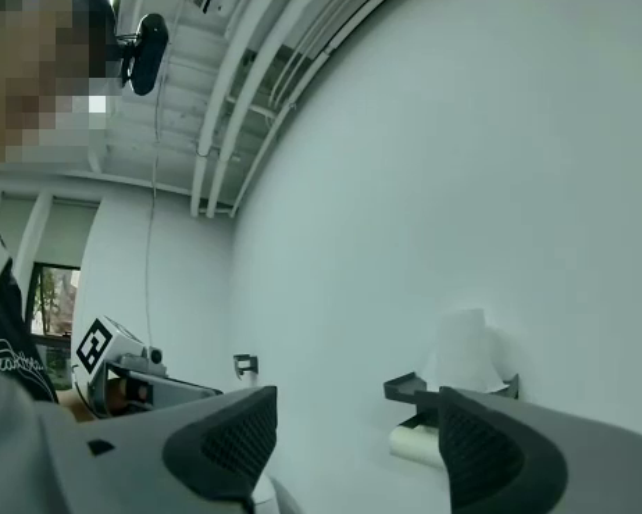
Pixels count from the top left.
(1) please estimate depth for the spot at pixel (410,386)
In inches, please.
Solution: Approximately 9.5 in.
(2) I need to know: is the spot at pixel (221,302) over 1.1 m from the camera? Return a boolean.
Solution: true
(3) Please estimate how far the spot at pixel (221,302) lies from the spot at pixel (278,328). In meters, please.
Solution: About 1.499 m.
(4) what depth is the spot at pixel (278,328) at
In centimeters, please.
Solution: Maybe 85.0 cm.
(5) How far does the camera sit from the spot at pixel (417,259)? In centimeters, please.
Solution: Roughly 35.5 cm from the viewpoint.
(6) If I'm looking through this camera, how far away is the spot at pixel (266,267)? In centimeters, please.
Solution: 112.8 cm.
